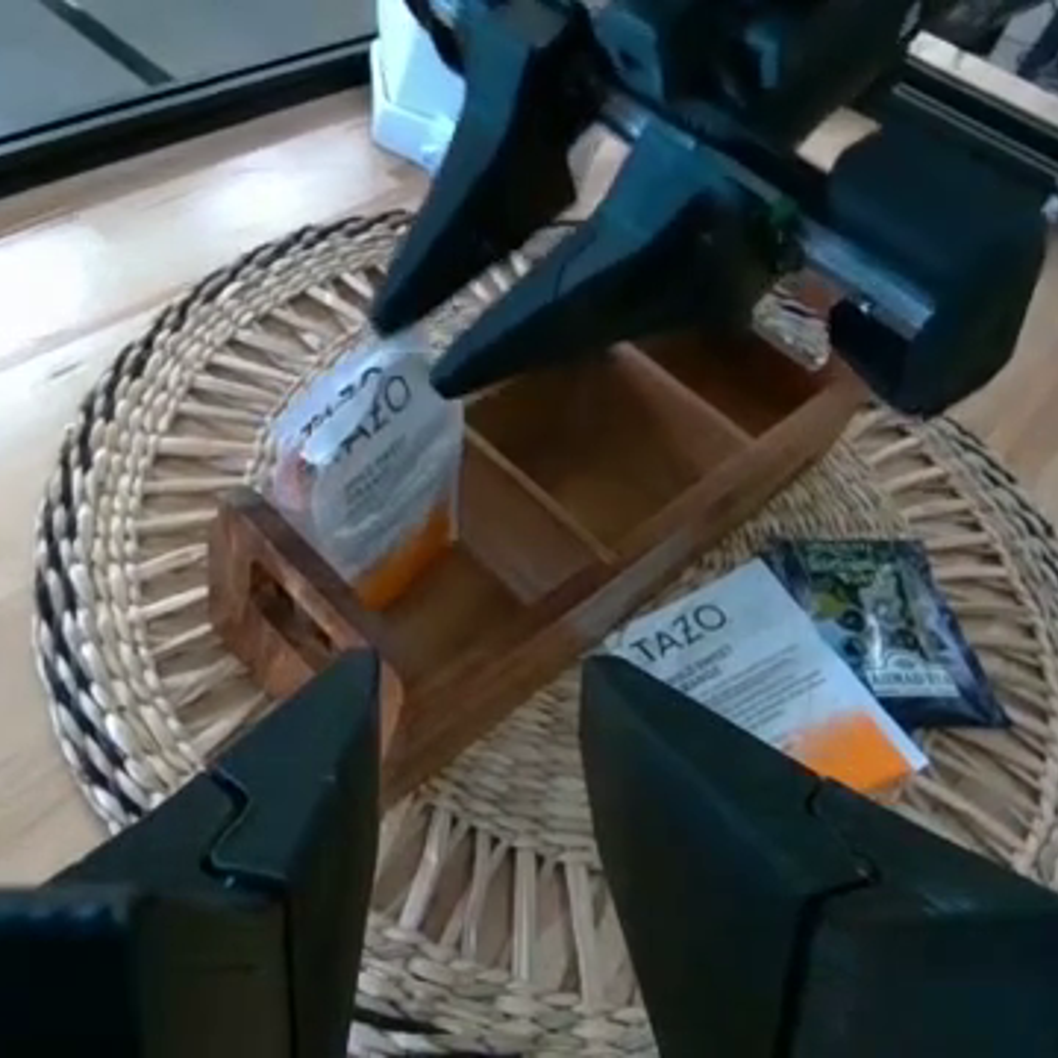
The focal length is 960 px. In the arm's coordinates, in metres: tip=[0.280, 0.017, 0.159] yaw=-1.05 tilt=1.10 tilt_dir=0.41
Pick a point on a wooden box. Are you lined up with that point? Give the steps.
Wooden box: pixel (539, 530)
Going straight down, the gripper lands at: (312, 1051)
Offset right in the image ~ 0.049 m
Offset up in the image ~ 0.128 m
Image right, in the arm's axes = (cos(yaw), sin(yaw)) = (cos(-1.05), sin(-1.05)) = (0.498, -0.867)
Image up, in the arm's axes = (-sin(yaw), cos(yaw)) = (0.867, 0.498)
Move = offset right * image right + offset up * image up = 0.049 * (0.498, -0.867) + 0.128 * (0.867, 0.498) = (0.135, 0.021) m
Goal = tip + move = (0.280, 0.017) + (0.135, 0.021) = (0.415, 0.038) m
Length of the move = sqrt(0.135**2 + 0.021**2) = 0.137 m
Lined up (within 0.02 m)? 0.137 >= 0.02, so no
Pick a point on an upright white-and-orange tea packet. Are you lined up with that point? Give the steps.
Upright white-and-orange tea packet: pixel (380, 474)
Going straight down, the gripper lands at: (312, 1051)
Offset right in the image ~ -0.001 m
Offset up in the image ~ 0.124 m
Image right, in the arm's axes = (cos(yaw), sin(yaw)) = (cos(-1.05), sin(-1.05)) = (0.498, -0.867)
Image up, in the arm's axes = (-sin(yaw), cos(yaw)) = (0.867, 0.498)
Move = offset right * image right + offset up * image up = -0.001 * (0.498, -0.867) + 0.124 * (0.867, 0.498) = (0.107, 0.063) m
Goal = tip + move = (0.280, 0.017) + (0.107, 0.063) = (0.387, 0.080) m
Length of the move = sqrt(0.107**2 + 0.063**2) = 0.124 m
Lined up (within 0.02 m)? 0.124 >= 0.02, so no
